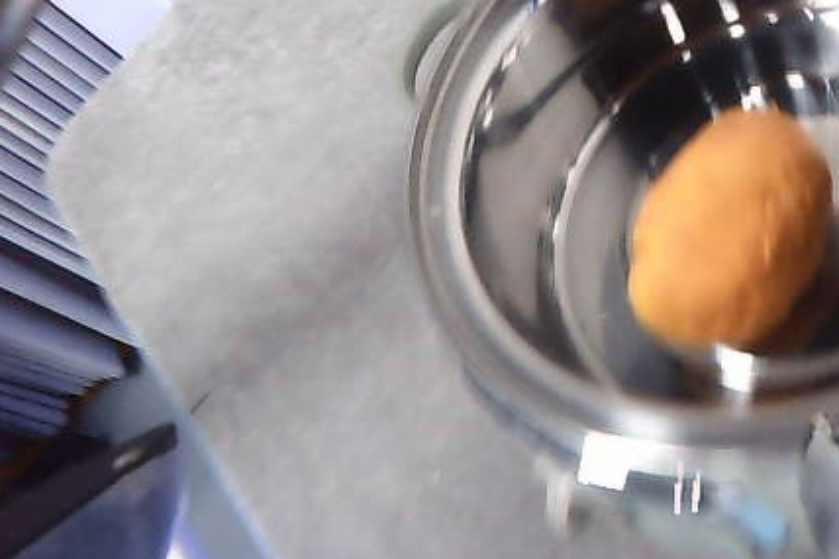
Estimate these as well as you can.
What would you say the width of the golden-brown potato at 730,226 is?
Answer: 6.5 cm
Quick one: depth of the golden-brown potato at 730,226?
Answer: 29.7 cm
